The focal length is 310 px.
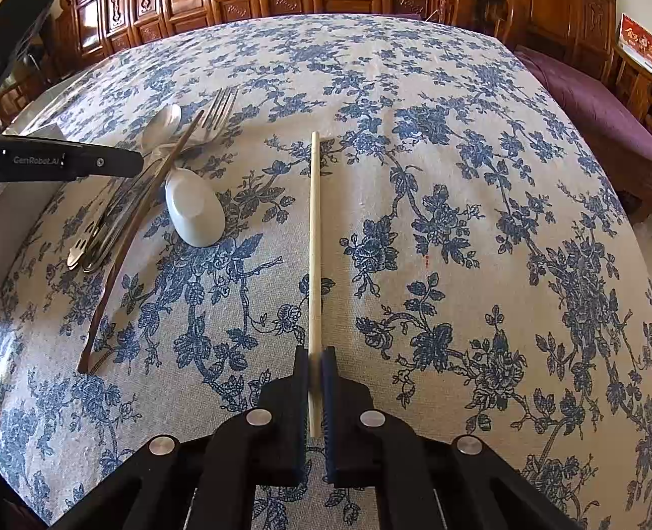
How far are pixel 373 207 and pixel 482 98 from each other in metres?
0.21

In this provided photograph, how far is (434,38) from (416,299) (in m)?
0.48

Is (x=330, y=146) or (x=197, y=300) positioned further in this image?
(x=330, y=146)

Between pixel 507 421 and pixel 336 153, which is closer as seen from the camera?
pixel 507 421

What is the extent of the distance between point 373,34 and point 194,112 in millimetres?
318

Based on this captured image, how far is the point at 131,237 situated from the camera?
17.0 cm

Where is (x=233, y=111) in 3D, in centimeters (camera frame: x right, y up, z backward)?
(-8.3, 14.1, -25.1)

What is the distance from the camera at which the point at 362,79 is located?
0.28 meters

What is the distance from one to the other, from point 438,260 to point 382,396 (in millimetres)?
75

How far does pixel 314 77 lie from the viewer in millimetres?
283

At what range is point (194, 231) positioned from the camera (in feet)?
0.54

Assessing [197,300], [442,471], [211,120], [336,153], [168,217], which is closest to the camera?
[442,471]

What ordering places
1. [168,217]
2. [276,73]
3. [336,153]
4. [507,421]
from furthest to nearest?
[276,73] → [336,153] → [168,217] → [507,421]

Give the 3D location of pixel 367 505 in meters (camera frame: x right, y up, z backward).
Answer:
(0.017, -0.094, -0.095)

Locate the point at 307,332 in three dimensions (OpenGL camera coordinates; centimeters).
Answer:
(-0.8, -3.0, -13.7)

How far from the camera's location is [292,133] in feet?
0.73

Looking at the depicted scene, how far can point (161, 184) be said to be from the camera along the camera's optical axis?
19.4 centimetres

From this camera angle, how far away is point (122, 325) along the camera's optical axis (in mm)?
141

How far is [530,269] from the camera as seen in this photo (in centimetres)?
14.9

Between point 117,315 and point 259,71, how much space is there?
30.3 cm

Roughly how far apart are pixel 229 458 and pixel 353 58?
1.301 feet

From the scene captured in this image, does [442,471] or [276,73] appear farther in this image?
[276,73]

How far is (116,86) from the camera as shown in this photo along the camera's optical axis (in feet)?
1.22
